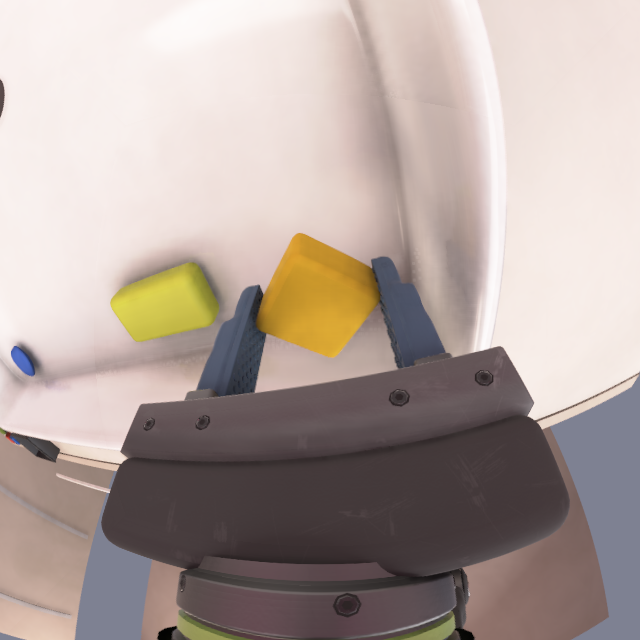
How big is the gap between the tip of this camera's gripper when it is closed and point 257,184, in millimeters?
87

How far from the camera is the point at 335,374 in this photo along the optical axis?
20.3 cm

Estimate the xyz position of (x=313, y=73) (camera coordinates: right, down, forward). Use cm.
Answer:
(-0.4, -15.0, 13.0)

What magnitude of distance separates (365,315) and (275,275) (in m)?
0.046

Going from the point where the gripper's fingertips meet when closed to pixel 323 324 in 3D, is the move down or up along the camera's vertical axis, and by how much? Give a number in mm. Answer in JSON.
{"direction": "down", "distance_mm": 20}

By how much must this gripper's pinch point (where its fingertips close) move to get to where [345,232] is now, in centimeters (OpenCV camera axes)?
(1.9, -4.5, 4.5)

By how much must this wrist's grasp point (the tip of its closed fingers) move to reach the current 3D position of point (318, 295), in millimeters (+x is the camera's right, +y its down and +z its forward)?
(0, 8, -32)

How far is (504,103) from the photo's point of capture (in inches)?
5.60

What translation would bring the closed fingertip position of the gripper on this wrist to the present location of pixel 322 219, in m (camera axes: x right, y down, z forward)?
(0.003, -0.052, 0.039)

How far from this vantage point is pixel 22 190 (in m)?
0.149

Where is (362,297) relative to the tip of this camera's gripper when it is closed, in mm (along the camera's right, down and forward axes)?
(19, 8, -31)

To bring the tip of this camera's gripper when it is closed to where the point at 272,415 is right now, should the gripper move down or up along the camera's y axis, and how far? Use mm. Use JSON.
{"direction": "down", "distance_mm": 41}

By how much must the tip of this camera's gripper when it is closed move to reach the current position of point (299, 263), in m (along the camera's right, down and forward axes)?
(-0.007, -0.005, -0.041)

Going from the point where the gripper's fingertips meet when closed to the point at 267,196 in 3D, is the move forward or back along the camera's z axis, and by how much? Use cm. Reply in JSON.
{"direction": "forward", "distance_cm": 2.8}

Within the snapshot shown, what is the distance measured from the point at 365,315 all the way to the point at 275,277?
0.044m

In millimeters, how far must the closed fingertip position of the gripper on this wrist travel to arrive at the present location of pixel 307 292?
34

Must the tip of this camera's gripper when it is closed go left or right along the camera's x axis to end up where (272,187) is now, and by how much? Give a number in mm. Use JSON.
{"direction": "left", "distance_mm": 31}

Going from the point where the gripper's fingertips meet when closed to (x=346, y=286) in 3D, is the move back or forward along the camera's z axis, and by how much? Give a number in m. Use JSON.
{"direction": "back", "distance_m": 0.034}

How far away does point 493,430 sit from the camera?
1.87 inches

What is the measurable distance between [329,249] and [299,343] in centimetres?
4.7
